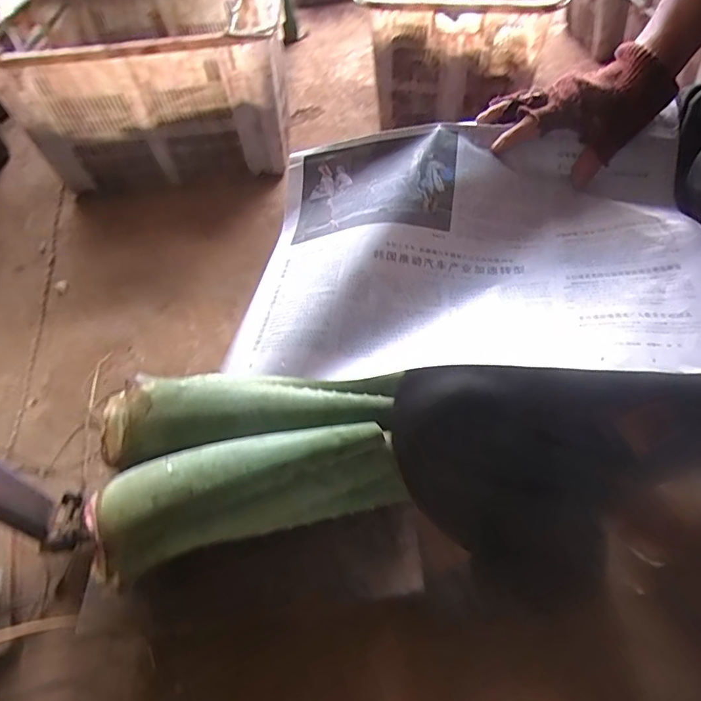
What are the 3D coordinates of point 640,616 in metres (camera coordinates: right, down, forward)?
(0.373, 0.341, 0.597)

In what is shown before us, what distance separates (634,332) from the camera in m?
0.321

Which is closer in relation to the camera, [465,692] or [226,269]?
[465,692]

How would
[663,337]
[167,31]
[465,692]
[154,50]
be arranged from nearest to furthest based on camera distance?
[663,337], [465,692], [154,50], [167,31]

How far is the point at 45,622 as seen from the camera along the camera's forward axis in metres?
0.491

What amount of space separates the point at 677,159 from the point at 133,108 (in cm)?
117.5

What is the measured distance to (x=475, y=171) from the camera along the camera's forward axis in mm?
430

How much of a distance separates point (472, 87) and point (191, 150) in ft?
2.532

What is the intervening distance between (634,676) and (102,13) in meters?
2.128

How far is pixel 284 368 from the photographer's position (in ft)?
1.253

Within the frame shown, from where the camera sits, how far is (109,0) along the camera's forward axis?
5.043 ft

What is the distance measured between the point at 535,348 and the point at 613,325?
0.191 feet

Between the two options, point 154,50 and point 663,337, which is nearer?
point 663,337

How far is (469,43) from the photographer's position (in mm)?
1138

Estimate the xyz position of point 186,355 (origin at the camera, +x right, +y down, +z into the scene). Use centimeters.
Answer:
(-31.9, 0.8, 92.9)

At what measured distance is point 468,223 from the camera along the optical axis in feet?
1.379

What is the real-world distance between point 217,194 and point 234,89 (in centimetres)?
29.2

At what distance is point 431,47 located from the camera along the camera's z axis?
116.1 centimetres

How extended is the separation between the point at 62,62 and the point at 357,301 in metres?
1.137

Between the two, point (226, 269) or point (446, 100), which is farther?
point (446, 100)

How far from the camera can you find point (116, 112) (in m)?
1.156

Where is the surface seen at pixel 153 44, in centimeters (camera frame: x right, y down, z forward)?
(-43.5, -67.9, 103.9)

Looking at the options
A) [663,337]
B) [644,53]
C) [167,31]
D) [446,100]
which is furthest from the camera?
[167,31]
